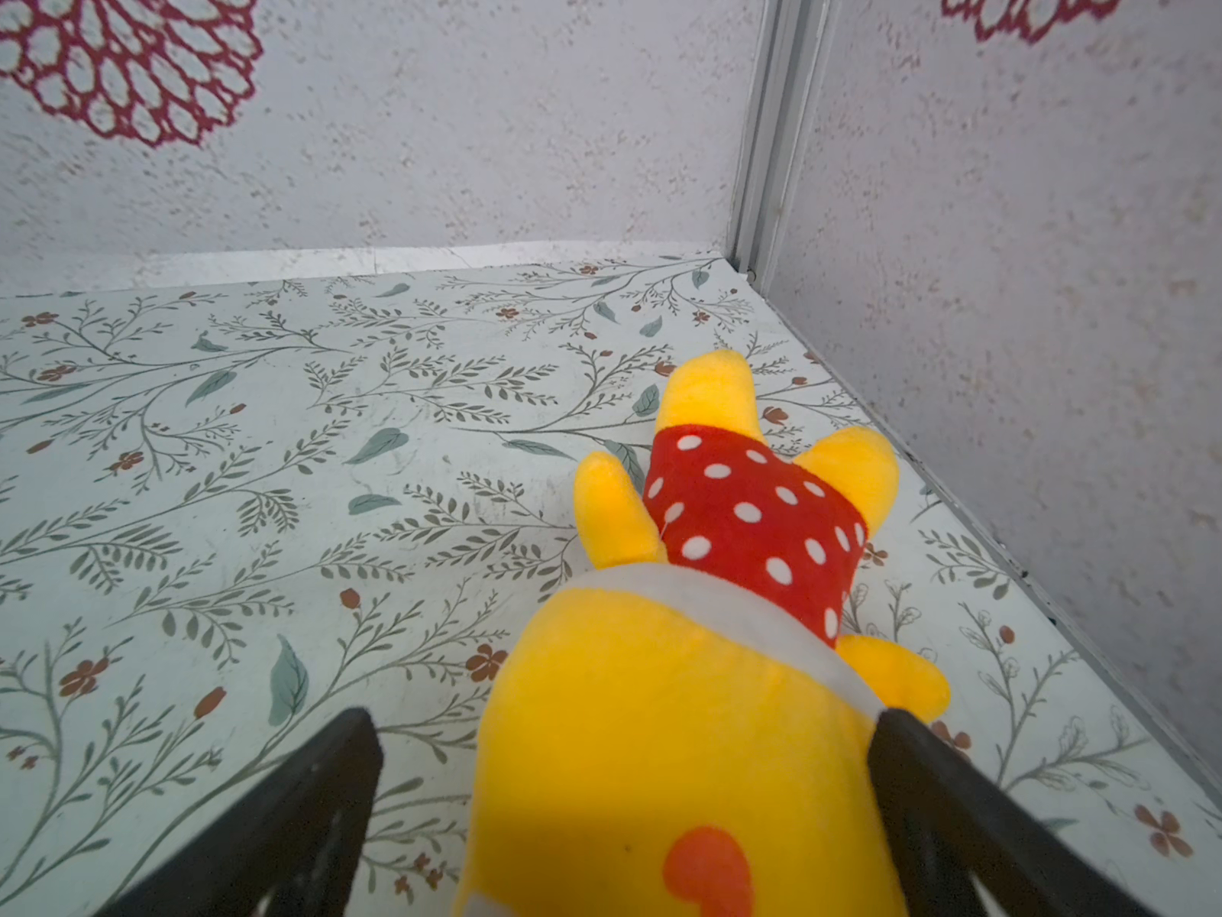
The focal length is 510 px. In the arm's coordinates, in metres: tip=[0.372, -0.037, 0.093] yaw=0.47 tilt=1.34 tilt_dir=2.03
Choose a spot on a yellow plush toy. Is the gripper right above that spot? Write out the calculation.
Yellow plush toy: at (693, 636)
Where the gripper would land: (629, 741)
Error right in the picture ≈ 0.014 m
Error up in the picture ≈ 0.020 m
Picture right, in the arm's axes = (cos(yaw), sin(yaw)) = (cos(0.47), sin(0.47)) = (0.892, 0.453)
Picture up, in the arm's axes = (-sin(yaw), cos(yaw)) = (-0.453, 0.892)
Move = error right × picture right + error up × picture up = 0.014 × (0.892, 0.453) + 0.020 × (-0.453, 0.892) = (0.003, 0.024) m
Target = tip + move = (0.372, -0.037) + (0.003, 0.024) = (0.375, -0.013) m
Length of the move = √(0.003² + 0.024²) = 0.024 m
Lined up (within 0.02 m)? 0.024 ≥ 0.02, so no
